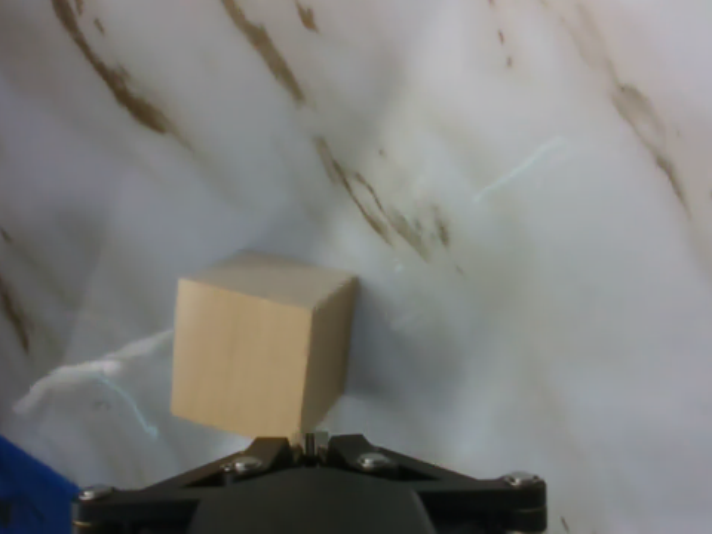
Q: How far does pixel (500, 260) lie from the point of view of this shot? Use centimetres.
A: 28.5
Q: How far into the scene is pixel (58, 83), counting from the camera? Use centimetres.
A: 33.6
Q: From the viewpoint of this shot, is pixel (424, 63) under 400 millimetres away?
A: yes
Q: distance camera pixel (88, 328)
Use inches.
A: 14.3
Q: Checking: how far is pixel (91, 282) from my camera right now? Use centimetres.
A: 35.6
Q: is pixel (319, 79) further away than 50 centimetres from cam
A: no
